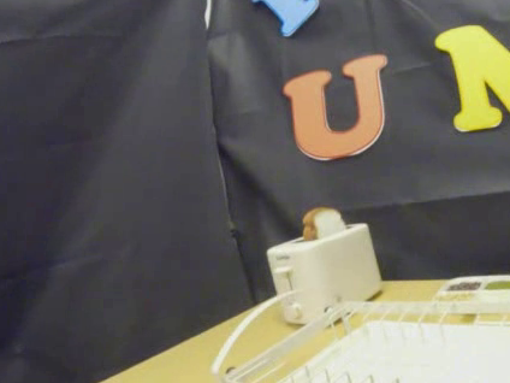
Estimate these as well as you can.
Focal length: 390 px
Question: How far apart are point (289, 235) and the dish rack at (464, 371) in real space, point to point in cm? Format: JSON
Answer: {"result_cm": 78.6}

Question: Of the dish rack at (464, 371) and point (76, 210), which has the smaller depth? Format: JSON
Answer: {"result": "dish rack at (464, 371)"}

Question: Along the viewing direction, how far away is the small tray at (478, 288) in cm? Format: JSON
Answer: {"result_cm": 63.9}

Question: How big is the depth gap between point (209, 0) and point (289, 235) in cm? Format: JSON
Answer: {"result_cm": 18.8}

